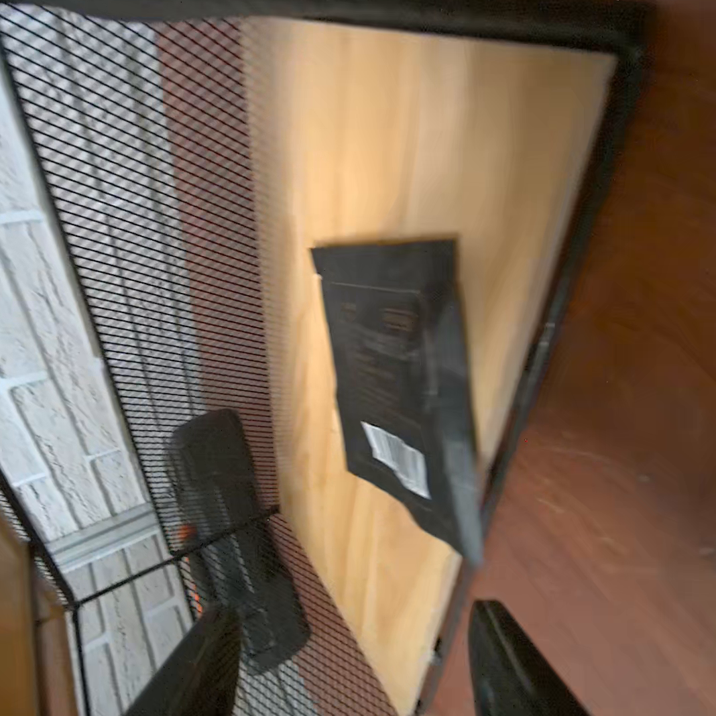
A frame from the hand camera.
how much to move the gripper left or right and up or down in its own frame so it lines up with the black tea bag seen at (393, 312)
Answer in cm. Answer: right by 1, then up by 4
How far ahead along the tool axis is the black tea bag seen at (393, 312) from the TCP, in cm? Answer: 8
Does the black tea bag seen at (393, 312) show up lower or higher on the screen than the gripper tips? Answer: higher
